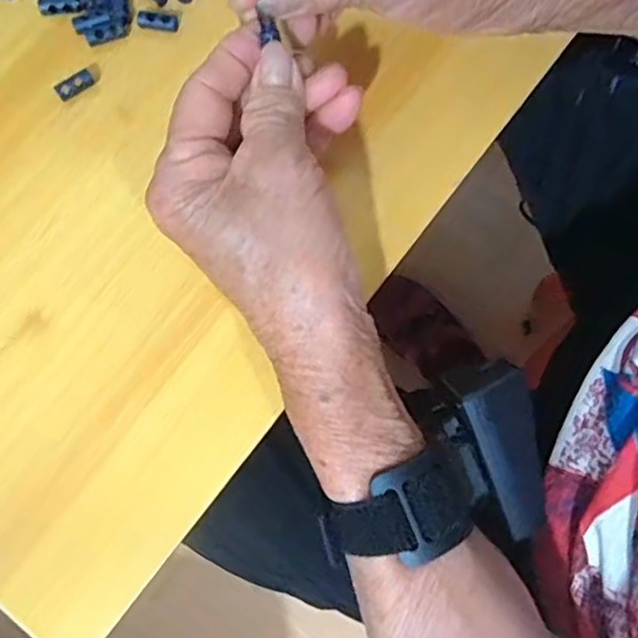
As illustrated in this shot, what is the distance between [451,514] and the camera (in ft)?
0.74

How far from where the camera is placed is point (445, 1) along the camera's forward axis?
22.1 cm

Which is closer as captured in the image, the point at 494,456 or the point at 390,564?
the point at 390,564

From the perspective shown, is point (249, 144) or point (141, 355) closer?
point (249, 144)

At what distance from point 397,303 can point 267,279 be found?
53.9 cm

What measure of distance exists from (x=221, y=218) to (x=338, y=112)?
0.07 m

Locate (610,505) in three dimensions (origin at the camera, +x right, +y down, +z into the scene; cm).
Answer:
(12.6, 8.1, 27.0)

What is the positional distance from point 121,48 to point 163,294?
0.397 feet

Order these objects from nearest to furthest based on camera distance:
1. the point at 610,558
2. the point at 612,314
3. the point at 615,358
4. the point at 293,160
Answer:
the point at 293,160
the point at 610,558
the point at 615,358
the point at 612,314

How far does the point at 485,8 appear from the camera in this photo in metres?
0.23

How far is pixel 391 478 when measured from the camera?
0.724 ft

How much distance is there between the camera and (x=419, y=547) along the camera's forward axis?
218 millimetres

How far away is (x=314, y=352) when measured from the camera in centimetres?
21.5

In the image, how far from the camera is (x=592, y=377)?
11.87 inches

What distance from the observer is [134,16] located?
28.5 centimetres

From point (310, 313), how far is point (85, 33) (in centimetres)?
18.2

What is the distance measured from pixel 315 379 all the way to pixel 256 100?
0.11m

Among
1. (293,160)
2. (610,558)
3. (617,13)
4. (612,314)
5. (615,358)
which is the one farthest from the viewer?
(612,314)

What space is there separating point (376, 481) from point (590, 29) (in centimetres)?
20.1

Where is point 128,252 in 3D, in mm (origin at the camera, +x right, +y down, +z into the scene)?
(-86, -30, 274)

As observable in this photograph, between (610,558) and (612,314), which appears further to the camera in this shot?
(612,314)

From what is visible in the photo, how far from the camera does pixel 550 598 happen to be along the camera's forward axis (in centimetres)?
29.1

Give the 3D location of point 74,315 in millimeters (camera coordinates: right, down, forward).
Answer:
(-109, -2, 270)
